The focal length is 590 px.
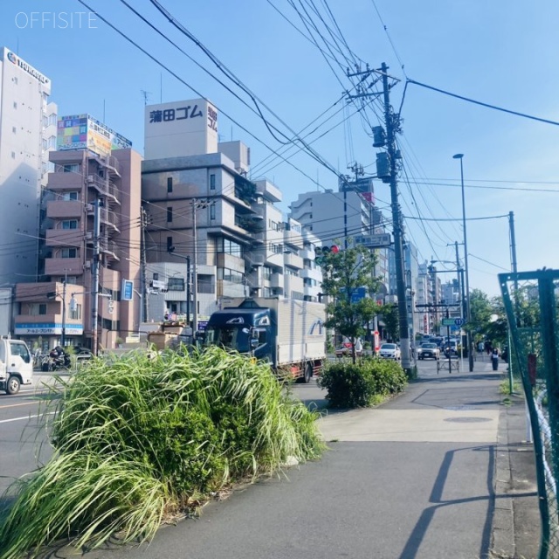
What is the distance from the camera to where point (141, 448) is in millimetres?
5867

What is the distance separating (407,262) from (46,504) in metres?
74.6

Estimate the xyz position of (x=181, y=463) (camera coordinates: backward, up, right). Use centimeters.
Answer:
(-588, -183, -98)

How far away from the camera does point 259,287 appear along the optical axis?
68875 millimetres

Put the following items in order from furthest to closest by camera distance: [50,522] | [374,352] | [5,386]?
[374,352] > [5,386] > [50,522]

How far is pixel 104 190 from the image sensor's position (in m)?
56.3

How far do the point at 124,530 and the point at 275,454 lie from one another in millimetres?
2368

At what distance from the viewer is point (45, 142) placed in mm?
69062

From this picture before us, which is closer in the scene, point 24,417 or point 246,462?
point 246,462

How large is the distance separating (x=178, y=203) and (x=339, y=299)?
145ft

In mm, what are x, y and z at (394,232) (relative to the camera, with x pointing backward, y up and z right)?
(-21781, 1728, 4247)

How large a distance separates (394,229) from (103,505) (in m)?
17.7

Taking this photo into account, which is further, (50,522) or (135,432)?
(135,432)

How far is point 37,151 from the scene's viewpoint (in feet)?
215

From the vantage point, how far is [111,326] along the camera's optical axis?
5634cm

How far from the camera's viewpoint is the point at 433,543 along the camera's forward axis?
502 centimetres

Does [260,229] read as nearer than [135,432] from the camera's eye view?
No

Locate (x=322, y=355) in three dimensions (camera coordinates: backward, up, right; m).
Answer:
(-28.97, -3.72, 2.13)

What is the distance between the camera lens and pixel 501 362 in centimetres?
4144

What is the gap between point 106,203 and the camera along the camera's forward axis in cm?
5691

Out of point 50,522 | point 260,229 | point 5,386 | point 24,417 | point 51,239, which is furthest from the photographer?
point 260,229

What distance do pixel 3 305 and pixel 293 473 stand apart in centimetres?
5151

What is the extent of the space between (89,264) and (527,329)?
54.4m
